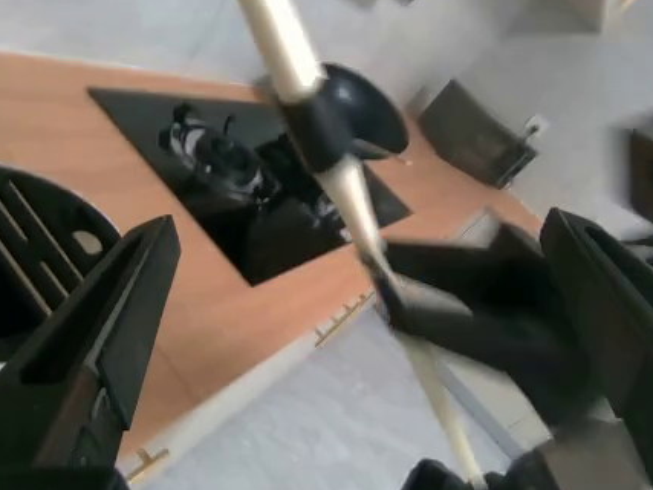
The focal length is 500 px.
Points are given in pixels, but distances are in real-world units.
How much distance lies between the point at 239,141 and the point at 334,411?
3.829 ft

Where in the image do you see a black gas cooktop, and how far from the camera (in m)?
(251, 216), 0.778 m

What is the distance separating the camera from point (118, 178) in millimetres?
637

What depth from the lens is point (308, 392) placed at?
5.817 ft

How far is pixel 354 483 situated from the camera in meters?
1.67

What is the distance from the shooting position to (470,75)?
6.113 ft

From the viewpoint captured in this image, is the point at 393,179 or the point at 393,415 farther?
the point at 393,415

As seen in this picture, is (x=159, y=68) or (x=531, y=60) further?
(x=531, y=60)

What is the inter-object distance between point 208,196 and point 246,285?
16.4cm

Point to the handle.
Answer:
[312, 107]

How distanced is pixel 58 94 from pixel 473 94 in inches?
60.35

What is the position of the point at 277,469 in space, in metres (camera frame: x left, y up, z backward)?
(0.148, -0.680, -1.501)

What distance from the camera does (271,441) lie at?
5.084 feet

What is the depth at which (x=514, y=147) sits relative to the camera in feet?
5.58

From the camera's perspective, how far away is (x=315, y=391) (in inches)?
70.36

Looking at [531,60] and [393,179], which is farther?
[531,60]

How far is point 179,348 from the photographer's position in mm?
515

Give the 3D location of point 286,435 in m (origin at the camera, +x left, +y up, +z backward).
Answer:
(0.128, -0.614, -1.599)

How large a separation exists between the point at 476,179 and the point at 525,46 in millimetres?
507
